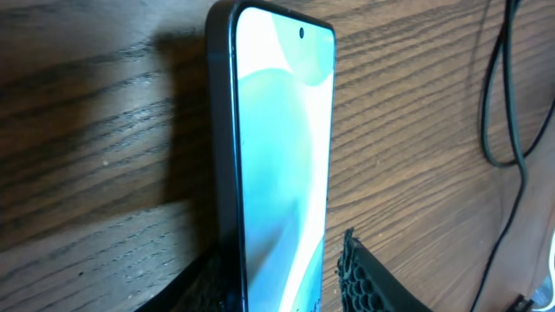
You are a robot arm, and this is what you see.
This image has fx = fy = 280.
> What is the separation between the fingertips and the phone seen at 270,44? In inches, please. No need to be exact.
approx 3 in
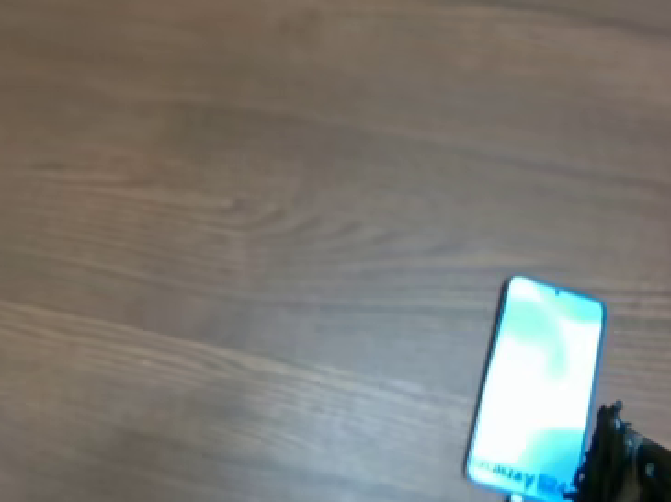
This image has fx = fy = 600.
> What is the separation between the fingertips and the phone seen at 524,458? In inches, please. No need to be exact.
approx 15 in
